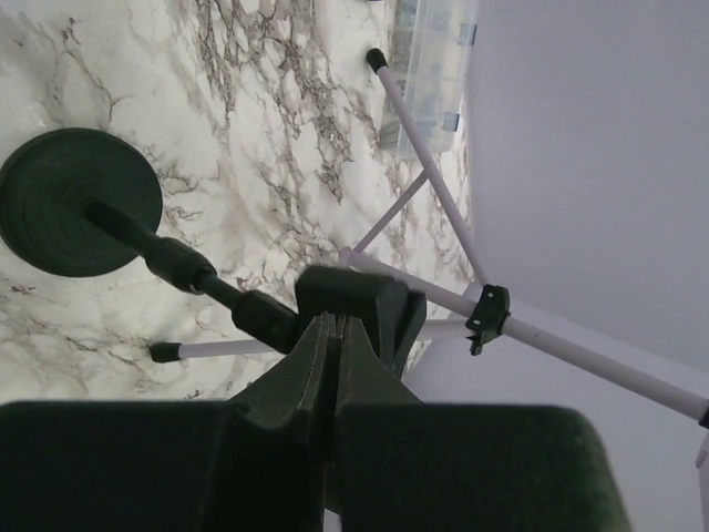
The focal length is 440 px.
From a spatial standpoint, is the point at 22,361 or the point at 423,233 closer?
the point at 22,361

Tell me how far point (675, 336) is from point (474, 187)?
0.495 m

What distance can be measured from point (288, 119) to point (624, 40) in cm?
44.1

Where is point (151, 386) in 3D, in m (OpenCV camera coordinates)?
(-0.205, 0.114, 0.428)

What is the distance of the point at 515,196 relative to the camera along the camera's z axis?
84.3 cm

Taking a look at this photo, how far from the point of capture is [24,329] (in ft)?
1.044

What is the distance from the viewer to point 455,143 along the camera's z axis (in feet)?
2.514

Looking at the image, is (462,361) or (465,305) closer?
(465,305)

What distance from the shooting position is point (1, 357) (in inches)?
12.32

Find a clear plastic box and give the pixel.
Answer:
[433, 62]

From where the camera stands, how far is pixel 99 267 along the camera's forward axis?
335mm

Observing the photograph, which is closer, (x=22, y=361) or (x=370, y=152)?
(x=22, y=361)

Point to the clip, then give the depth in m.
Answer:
[360,305], 0.167 m

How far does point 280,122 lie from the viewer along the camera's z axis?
43.9cm

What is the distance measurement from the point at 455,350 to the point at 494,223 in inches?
12.53

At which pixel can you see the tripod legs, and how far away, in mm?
[445, 198], 455 mm

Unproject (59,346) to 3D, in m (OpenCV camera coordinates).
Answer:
(-0.238, 0.060, 0.342)

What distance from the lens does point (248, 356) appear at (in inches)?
20.84

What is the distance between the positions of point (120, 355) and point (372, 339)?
0.314 m

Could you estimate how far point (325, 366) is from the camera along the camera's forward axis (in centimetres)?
9.7
